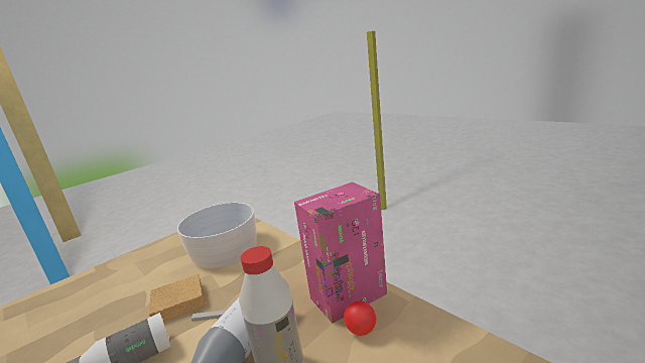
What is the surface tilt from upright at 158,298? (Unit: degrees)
90 deg
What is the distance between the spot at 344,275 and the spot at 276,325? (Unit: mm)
123 mm
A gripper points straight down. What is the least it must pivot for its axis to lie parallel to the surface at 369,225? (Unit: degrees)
0 deg
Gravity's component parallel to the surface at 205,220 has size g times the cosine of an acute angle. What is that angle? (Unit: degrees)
5 deg
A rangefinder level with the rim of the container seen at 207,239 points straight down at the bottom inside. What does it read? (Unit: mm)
66 mm
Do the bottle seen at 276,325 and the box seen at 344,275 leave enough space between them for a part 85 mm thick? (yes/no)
No
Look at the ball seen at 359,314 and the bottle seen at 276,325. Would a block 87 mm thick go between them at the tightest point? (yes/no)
No
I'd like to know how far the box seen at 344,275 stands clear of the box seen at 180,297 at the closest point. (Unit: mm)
159 mm
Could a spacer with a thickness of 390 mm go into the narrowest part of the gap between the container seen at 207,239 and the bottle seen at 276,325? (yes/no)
No
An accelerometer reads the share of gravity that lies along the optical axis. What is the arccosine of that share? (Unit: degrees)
69 deg
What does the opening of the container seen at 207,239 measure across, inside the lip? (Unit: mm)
135 mm
